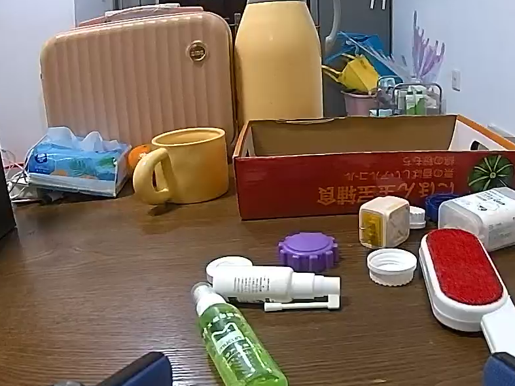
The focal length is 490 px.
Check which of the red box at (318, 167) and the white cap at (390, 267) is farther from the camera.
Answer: The red box, by depth.
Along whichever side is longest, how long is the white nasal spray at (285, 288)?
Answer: Roughly 0.097 m.
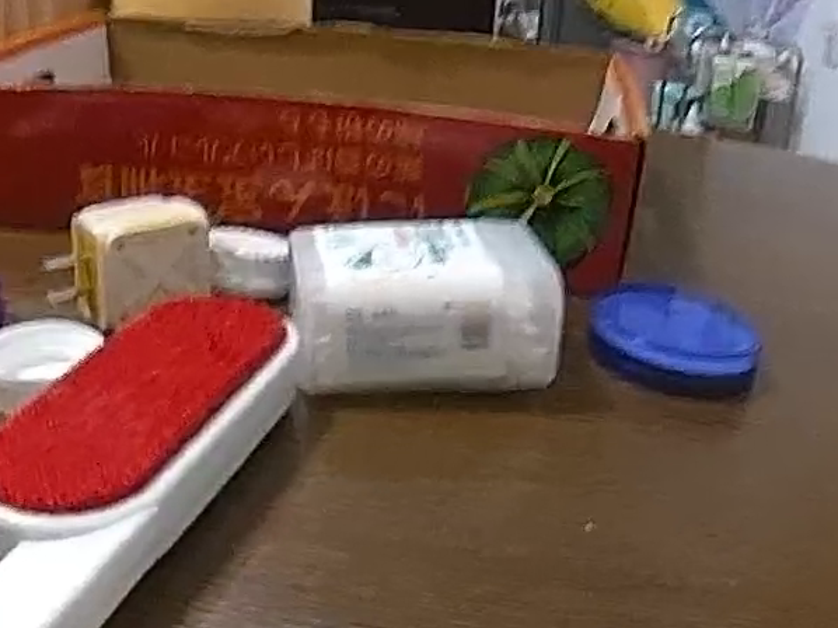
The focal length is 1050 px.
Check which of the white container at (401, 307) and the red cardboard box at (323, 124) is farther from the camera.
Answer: The red cardboard box, by depth.
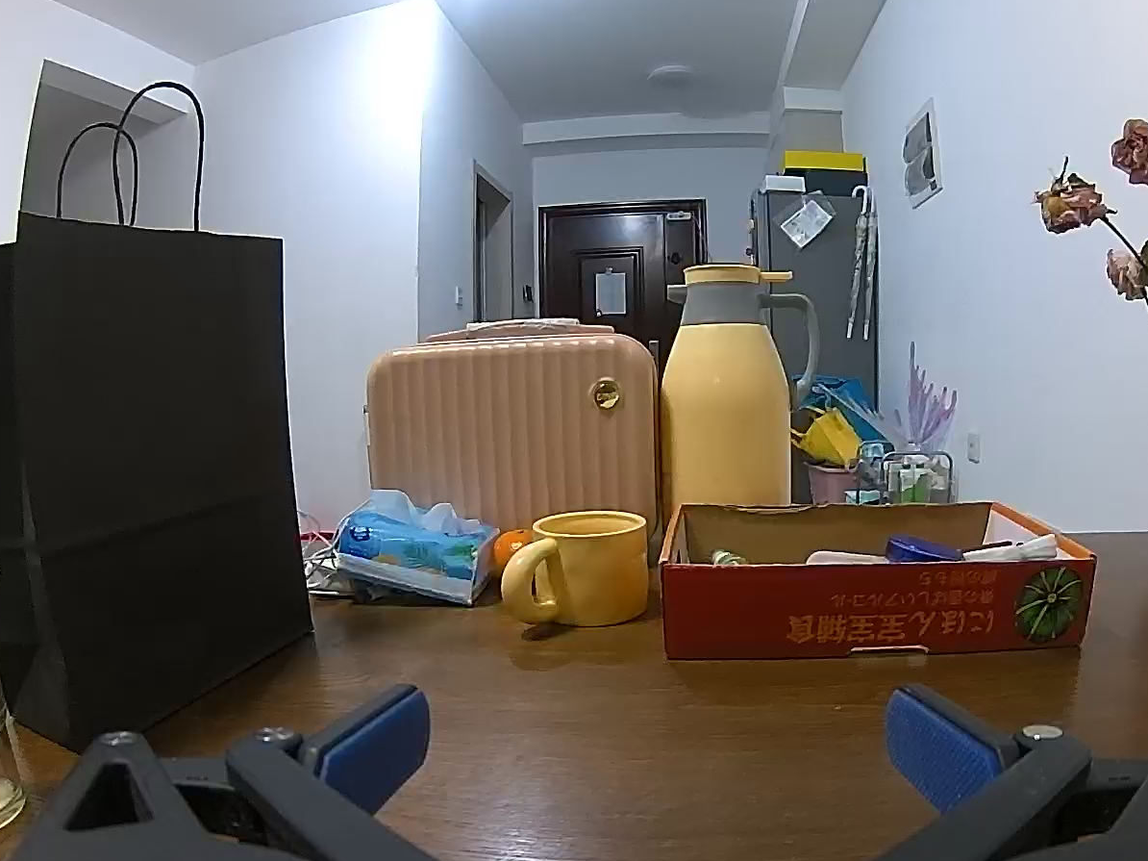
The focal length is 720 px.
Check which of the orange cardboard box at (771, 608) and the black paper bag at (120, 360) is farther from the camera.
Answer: The orange cardboard box, by depth.
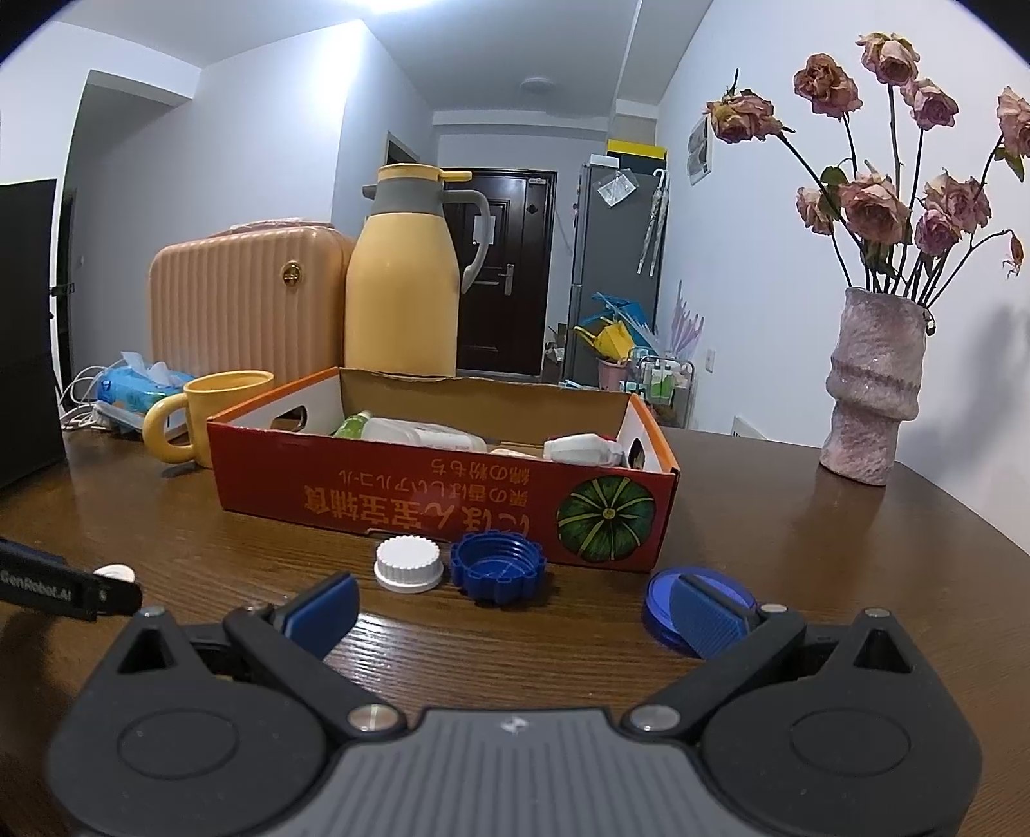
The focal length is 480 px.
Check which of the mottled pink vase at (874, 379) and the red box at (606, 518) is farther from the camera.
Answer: The mottled pink vase, by depth.
